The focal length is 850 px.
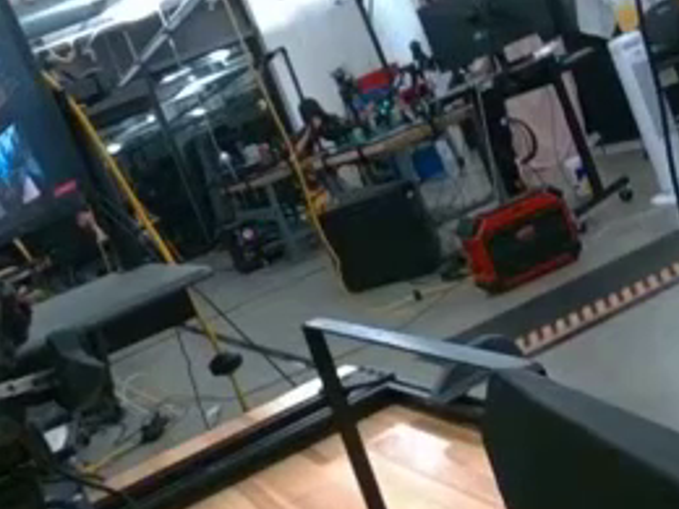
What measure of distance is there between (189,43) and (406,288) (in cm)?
193.6

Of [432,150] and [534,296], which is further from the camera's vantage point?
[432,150]

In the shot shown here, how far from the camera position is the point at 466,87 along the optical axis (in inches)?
176.45

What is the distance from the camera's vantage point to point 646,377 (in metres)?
2.69

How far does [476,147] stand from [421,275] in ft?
2.46

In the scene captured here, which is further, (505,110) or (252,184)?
(252,184)

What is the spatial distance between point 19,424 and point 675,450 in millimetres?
568

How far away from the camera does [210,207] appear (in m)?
5.07

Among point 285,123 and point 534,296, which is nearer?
point 534,296

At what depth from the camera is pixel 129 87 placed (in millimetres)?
4887

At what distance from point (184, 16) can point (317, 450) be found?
14.720ft

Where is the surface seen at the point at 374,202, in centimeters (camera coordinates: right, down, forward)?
(16.0, -27.2, 458.6)

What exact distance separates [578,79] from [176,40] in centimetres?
223.2

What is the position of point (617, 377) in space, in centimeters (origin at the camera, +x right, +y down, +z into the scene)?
(80.2, 36.7, 275.4)

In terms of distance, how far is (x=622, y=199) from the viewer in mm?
4765

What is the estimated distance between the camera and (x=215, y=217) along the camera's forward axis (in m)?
5.07

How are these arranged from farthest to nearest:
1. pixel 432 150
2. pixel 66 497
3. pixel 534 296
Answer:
1. pixel 432 150
2. pixel 534 296
3. pixel 66 497

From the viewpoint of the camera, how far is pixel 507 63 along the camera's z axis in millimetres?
4522

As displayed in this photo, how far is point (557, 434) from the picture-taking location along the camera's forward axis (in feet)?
0.32

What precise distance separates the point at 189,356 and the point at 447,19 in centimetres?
219.4

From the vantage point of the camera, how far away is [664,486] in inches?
3.26

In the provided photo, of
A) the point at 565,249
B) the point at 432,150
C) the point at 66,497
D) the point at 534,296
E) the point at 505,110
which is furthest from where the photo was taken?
the point at 432,150

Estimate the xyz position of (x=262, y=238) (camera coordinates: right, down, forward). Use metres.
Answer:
(-0.481, -0.094, 5.160)
